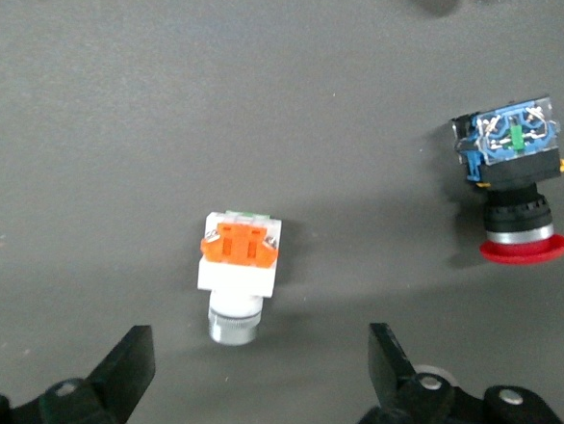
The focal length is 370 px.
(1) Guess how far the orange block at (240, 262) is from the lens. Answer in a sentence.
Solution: The estimated depth of the orange block at (240, 262) from the camera is 17.7 centimetres.
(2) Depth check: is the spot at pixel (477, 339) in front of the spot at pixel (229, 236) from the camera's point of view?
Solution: No.
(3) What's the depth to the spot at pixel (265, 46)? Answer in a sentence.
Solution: The depth at the spot at pixel (265, 46) is 18.4 centimetres.
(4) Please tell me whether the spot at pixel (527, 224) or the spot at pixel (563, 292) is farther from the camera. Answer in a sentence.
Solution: Checking the spot at pixel (527, 224) against the spot at pixel (563, 292), the farther from the camera turns out to be the spot at pixel (563, 292).
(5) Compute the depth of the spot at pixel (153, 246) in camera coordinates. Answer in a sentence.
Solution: From the viewpoint of this photo, the spot at pixel (153, 246) is 20.5 centimetres away.
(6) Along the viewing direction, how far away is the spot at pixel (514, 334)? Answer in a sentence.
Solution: Judging by eye, the spot at pixel (514, 334) is 21.5 centimetres from the camera.
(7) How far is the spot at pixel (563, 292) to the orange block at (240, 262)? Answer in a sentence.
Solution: In the real scene, the spot at pixel (563, 292) and the orange block at (240, 262) are separated by 18.4 centimetres, point to point.
